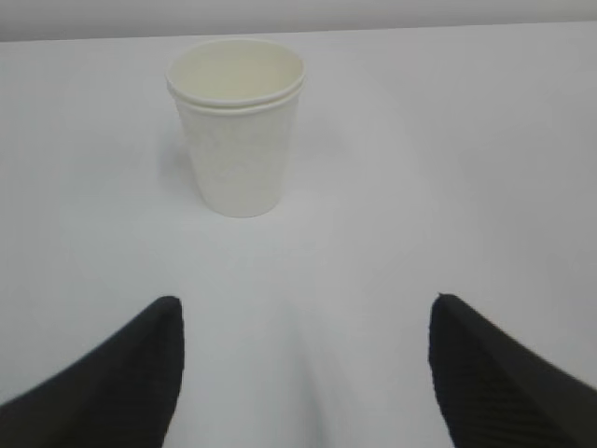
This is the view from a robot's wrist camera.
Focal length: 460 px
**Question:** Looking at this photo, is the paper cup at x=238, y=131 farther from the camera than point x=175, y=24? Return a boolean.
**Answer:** False

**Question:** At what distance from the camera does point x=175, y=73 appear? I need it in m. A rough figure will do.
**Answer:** 0.24 m.

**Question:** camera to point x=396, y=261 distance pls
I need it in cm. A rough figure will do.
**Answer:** 26 cm.

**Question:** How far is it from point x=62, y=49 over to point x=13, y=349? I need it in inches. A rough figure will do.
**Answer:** 12 in.

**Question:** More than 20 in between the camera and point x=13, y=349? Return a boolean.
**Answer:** False

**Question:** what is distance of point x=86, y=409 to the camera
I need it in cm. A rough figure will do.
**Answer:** 7 cm.

